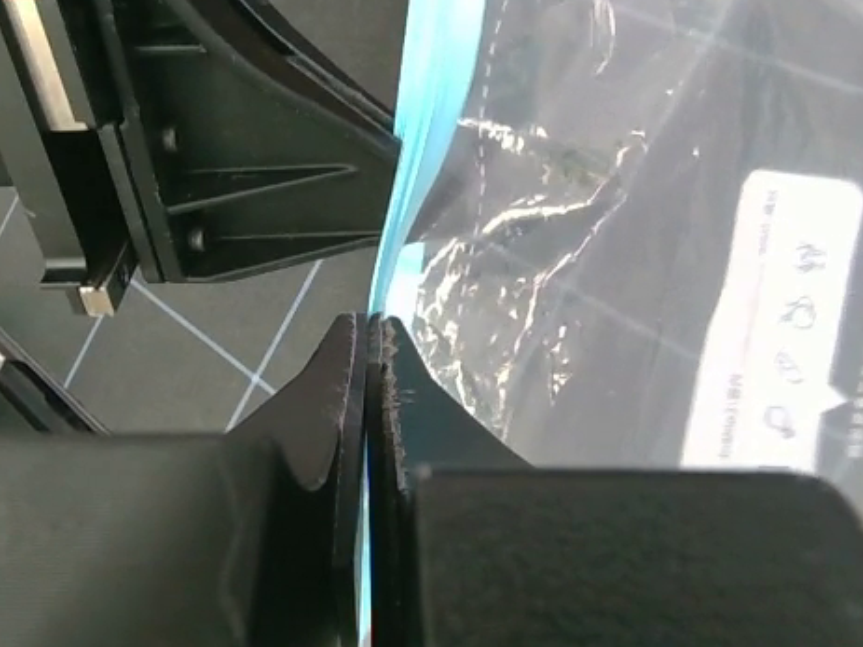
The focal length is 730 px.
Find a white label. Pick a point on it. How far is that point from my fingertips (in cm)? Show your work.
Where the fingertips would meet: at (367, 339), depth ~ 14.9 cm
White label: at (761, 392), depth ~ 23.5 cm
Ahead = object depth - fingertip depth = 23.5 - 14.9 = 8.6 cm
Right of the fingertips ~ 12.6 cm
Down from the fingertips ~ 2.8 cm
Total distance = sqrt(ahead**2 + right**2 + down**2) = sqrt(8.6**2 + 12.6**2 + 2.8**2) = 15.5 cm
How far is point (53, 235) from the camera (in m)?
0.165
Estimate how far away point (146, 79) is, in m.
0.160
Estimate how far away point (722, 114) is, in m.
0.248
